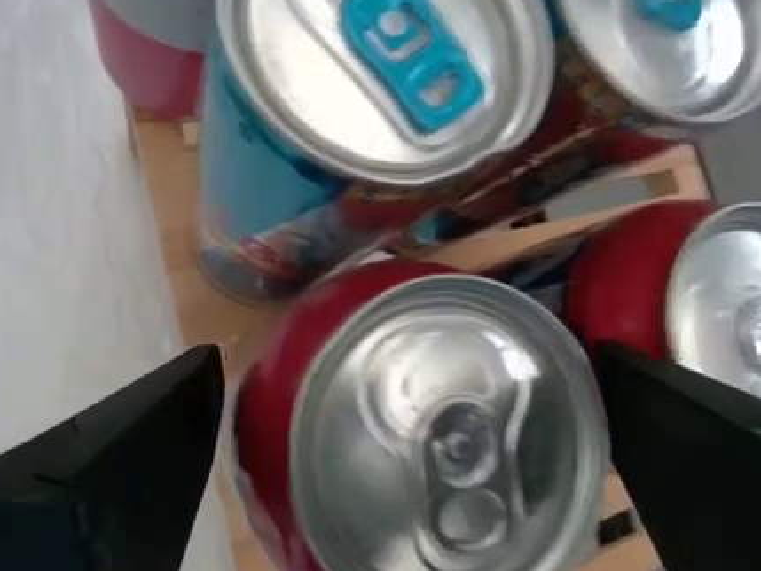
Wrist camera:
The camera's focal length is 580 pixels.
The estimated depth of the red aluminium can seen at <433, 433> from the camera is three inches.
